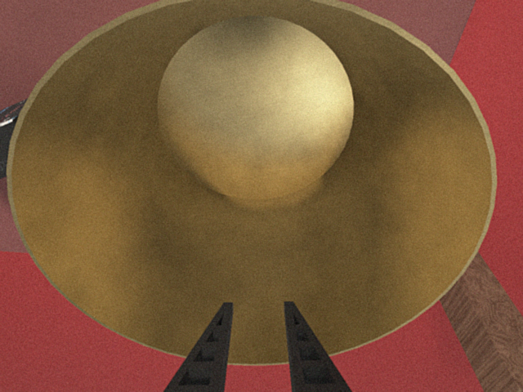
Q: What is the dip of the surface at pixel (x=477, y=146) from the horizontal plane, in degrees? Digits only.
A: 82
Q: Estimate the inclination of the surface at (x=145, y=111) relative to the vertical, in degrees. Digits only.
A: 14
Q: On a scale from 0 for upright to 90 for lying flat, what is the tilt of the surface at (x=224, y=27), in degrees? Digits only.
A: 90
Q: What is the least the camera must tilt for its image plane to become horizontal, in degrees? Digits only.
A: 37
